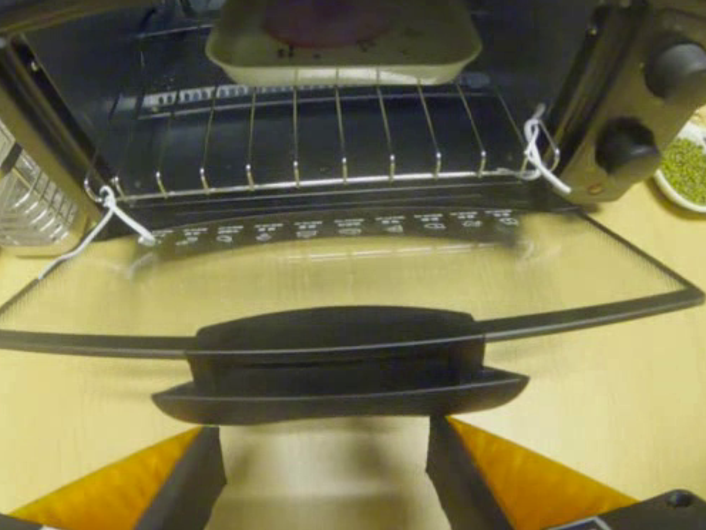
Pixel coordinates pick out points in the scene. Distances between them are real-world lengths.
**Question:** Let me check the distance from the spot at pixel column 264, row 39 to the spot at pixel column 353, row 456. Answer in a sentence.
**Answer:** The spot at pixel column 264, row 39 and the spot at pixel column 353, row 456 sit about 27.2 centimetres from each other.

**Question:** Let me check the distance from the spot at pixel column 73, row 446 to the spot at pixel column 153, row 97. Answer in a sentence.
**Answer:** The spot at pixel column 73, row 446 and the spot at pixel column 153, row 97 sit about 24.8 centimetres from each other.

**Question:** Let me check the distance from the spot at pixel column 319, row 516 to the spot at pixel column 664, row 448. Answer in a sentence.
**Answer:** The spot at pixel column 319, row 516 and the spot at pixel column 664, row 448 sit about 20.1 centimetres from each other.

**Question:** Ranking the spot at pixel column 353, row 456 and the spot at pixel column 153, row 97 by distance from the camera, which comes out farther? Answer in a sentence.
**Answer:** Comparing the spot at pixel column 353, row 456 with the spot at pixel column 153, row 97, the object at greater depth is the spot at pixel column 153, row 97.

**Question:** How far away from the viewer does the spot at pixel column 264, row 39 sit? Answer in a sentence.
**Answer:** In camera coordinates, the spot at pixel column 264, row 39 has a depth of 24.1 centimetres.

**Question:** What distance is the spot at pixel column 319, row 516 from the camera at? Answer in a sentence.
**Answer:** The depth of the spot at pixel column 319, row 516 is 19.6 centimetres.

**Question:** In this picture, how far from the camera is the spot at pixel column 664, row 448? Answer in a sentence.
**Answer:** The estimated depth of the spot at pixel column 664, row 448 from the camera is 20.3 centimetres.

